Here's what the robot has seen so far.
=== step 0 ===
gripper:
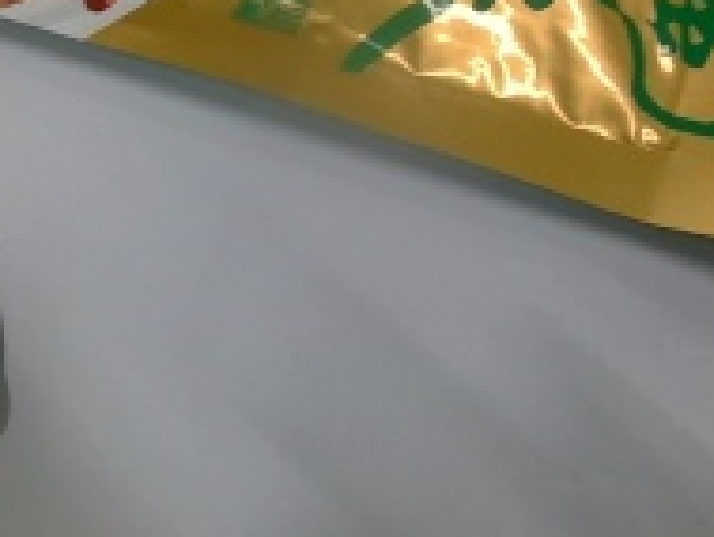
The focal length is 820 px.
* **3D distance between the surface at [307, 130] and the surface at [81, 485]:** 3 inches
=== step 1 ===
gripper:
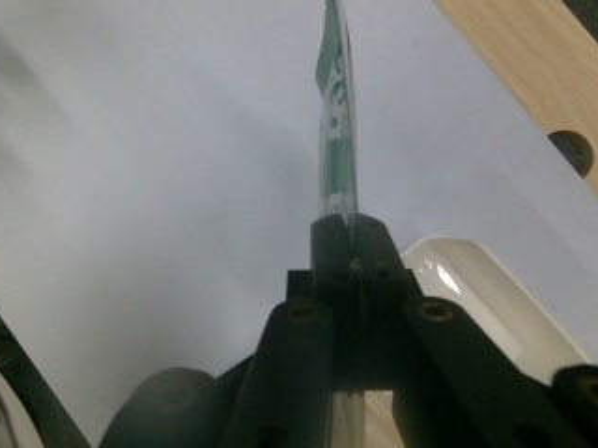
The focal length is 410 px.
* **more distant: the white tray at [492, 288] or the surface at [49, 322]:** The surface at [49, 322]
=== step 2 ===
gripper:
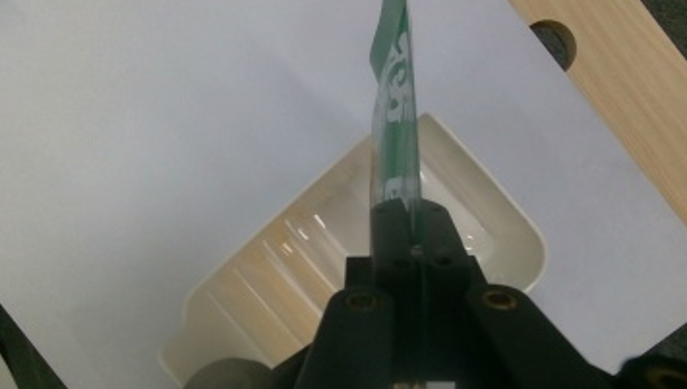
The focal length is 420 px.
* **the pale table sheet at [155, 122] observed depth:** 14 inches
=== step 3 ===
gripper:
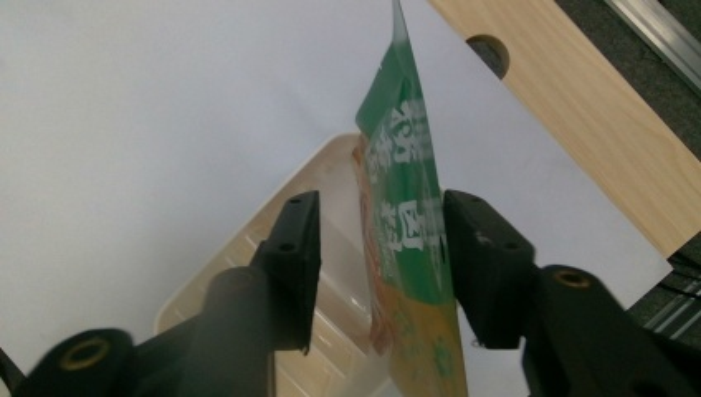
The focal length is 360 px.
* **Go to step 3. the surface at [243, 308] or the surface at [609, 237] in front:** The surface at [243, 308]
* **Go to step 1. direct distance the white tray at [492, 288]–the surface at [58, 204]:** 16 inches
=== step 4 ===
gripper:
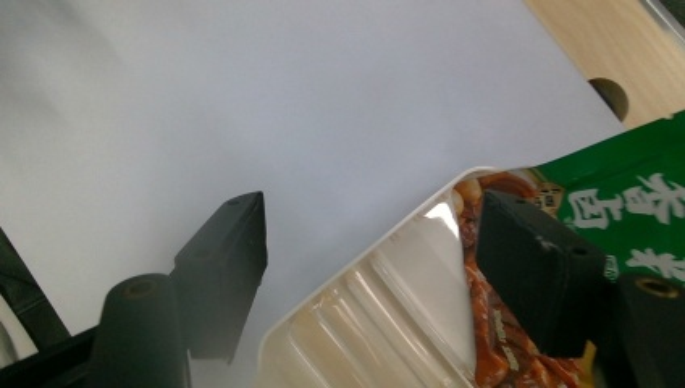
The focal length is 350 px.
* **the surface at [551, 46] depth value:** 12 inches
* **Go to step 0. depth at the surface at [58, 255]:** 6 inches
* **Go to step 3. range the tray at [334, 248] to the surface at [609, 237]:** 9 inches
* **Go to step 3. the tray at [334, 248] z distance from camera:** 12 inches
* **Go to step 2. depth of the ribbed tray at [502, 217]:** 12 inches
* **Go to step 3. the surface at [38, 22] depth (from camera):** 13 inches
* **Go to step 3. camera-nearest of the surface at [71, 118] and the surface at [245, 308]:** The surface at [245, 308]
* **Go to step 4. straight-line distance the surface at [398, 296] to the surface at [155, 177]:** 9 inches
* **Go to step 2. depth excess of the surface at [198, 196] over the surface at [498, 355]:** 12 inches
